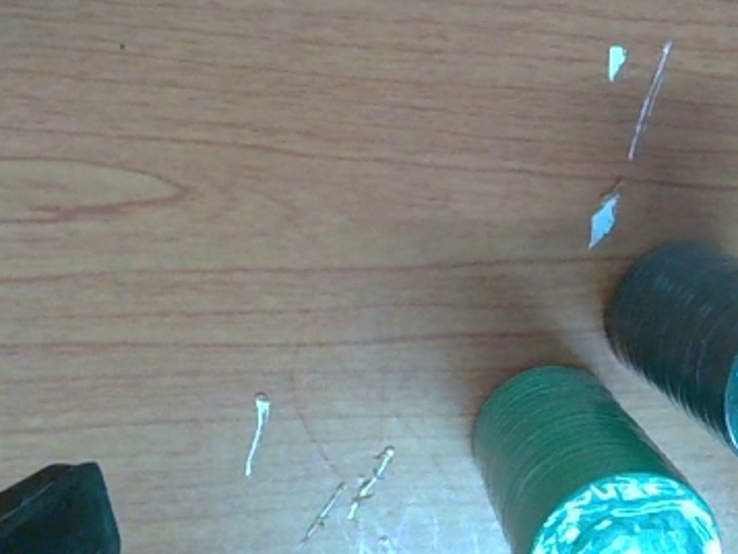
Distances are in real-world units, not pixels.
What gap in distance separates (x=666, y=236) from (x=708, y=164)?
21 millimetres

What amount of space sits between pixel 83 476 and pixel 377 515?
0.387 feet

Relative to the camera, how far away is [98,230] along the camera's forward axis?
7.23 inches

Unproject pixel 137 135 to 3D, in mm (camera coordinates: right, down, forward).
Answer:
(-49, -31, 180)

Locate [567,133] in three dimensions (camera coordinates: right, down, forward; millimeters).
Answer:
(48, -34, 188)

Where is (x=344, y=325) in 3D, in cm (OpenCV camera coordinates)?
(-0.5, 1.1, 19.3)

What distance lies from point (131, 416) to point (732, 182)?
0.155m

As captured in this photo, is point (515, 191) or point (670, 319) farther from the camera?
point (515, 191)

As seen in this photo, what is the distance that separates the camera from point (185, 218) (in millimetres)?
185

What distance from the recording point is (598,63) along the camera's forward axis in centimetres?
18.6

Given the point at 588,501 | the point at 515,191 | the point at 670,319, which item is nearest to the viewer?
the point at 588,501

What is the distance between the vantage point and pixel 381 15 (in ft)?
0.589

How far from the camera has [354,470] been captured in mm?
200

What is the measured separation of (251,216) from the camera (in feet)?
0.610

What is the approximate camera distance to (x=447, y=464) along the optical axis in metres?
0.202

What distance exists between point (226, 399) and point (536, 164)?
0.298 feet

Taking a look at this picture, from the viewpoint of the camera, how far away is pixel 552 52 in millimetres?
184

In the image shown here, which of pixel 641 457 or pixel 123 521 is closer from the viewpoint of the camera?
pixel 641 457

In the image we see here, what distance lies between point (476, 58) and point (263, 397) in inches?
3.65

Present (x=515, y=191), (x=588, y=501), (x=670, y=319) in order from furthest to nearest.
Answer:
1. (x=515, y=191)
2. (x=670, y=319)
3. (x=588, y=501)

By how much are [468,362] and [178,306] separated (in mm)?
68

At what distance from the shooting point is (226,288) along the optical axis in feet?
0.619

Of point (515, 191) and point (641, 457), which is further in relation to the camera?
point (515, 191)
